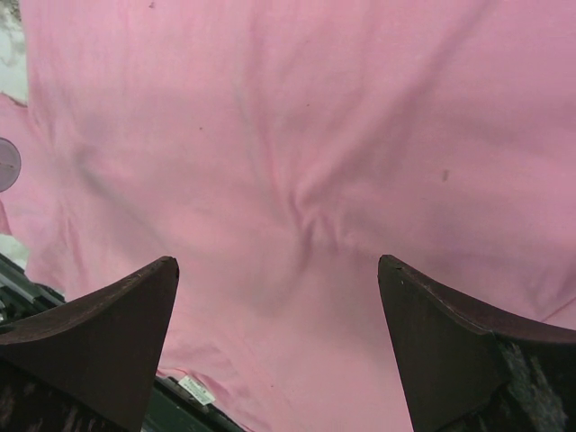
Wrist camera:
[request] the depth at point column 518, row 319? Report lengths in inches. No need to be exact.
[reply] 3 inches.
[request] Give an estimate of the distance between point column 160, row 293 and point column 36, row 35. Report lengths in inches. No need to be exact.
[reply] 13 inches.
[request] How far away does point column 503, row 122 sit from the point where this was shot? Report lengths in inches. No need to be exact.
[reply] 6 inches.
[request] Say the depth of point column 536, row 284. Report lengths in inches. No need to be exact.
[reply] 6 inches.
[request] Compute the depth of point column 36, row 35 in camera coordinates. Report lengths in inches. No need to be exact.
[reply] 12 inches.
[request] I want to know how far point column 27, row 264 is from the camera. Report lengths in inches. No need to be exact.
[reply] 16 inches.
[request] What is the distance between the camera and point column 160, row 293? Report lengths in inches. No need to be exact.
[reply] 5 inches.
